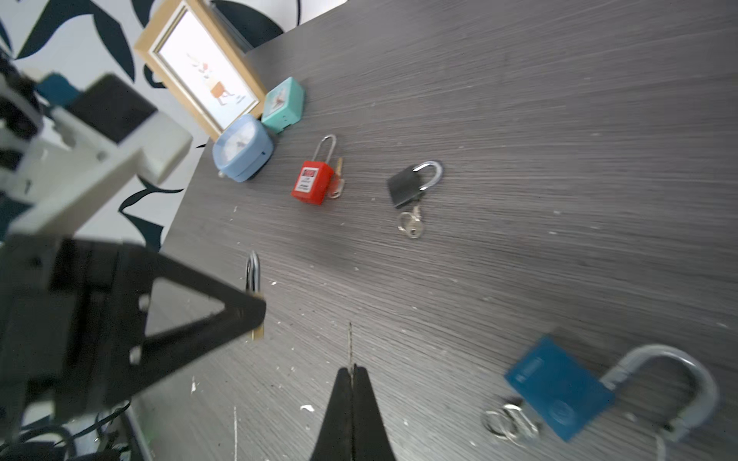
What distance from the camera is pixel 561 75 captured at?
0.675 feet

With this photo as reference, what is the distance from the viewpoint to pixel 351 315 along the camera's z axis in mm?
243

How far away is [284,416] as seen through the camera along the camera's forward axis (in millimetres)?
249

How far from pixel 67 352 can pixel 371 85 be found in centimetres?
35.1

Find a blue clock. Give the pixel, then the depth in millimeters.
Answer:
(243, 150), 390 millimeters

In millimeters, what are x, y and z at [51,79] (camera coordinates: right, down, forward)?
(-148, -71, 127)

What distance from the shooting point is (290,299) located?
294 mm

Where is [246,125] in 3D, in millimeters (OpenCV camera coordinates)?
(-175, -164, 424)

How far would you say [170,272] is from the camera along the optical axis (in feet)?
0.413

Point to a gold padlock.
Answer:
(253, 271)

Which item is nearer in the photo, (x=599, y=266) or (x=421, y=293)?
(x=599, y=266)

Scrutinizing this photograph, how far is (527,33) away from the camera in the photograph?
235 mm

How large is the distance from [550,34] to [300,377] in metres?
0.368

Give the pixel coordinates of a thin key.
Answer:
(350, 343)

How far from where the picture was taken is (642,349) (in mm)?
137

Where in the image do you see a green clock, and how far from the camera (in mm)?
(283,102), 394 mm

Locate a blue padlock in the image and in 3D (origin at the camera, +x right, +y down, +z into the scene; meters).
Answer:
(559, 387), at (0.113, 0.079, 0.141)

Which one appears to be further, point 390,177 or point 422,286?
point 390,177

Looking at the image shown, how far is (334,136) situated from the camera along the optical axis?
0.338m

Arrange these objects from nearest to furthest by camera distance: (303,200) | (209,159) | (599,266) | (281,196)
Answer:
(599,266) < (303,200) < (281,196) < (209,159)

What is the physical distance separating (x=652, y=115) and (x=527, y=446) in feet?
0.685

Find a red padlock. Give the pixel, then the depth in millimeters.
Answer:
(313, 181), 305 millimeters

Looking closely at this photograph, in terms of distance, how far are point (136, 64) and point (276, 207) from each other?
0.499m
